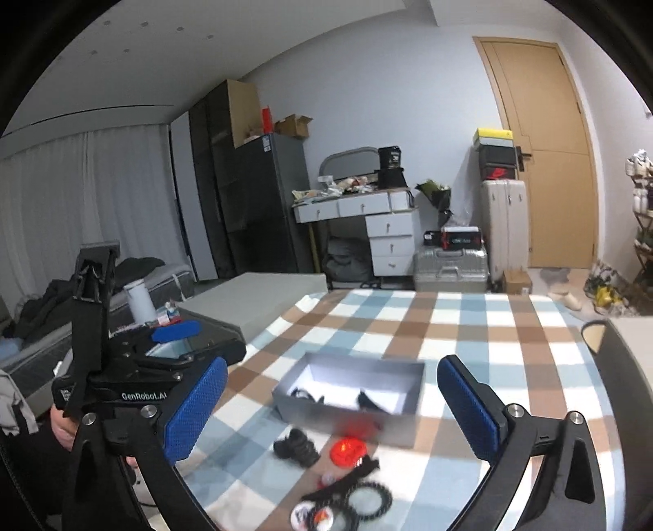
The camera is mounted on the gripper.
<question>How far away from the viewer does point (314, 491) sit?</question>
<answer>Approx. 0.19 m</answer>
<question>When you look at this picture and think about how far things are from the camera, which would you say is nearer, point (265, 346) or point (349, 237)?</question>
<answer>Point (265, 346)</answer>
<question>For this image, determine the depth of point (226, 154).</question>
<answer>Approx. 2.17 m</answer>
